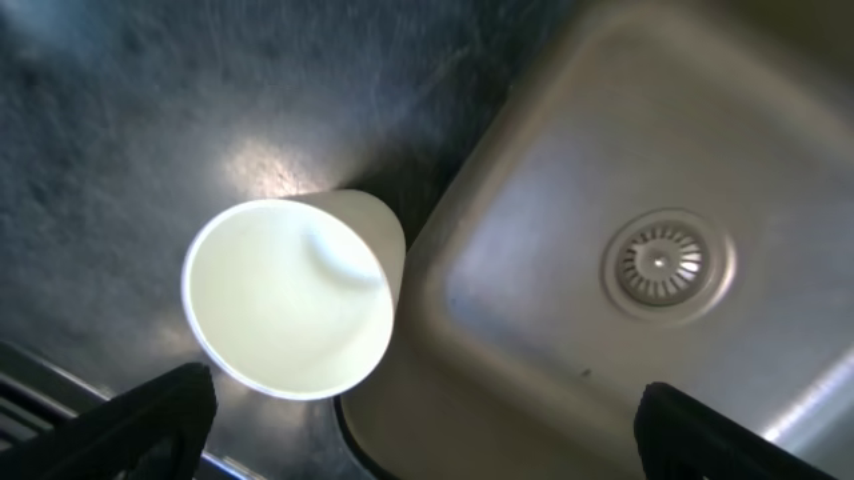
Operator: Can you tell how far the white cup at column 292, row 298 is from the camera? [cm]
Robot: 20.6
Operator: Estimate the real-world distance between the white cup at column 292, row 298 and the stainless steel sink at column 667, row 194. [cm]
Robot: 31.7
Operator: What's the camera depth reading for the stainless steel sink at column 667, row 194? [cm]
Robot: 36.5
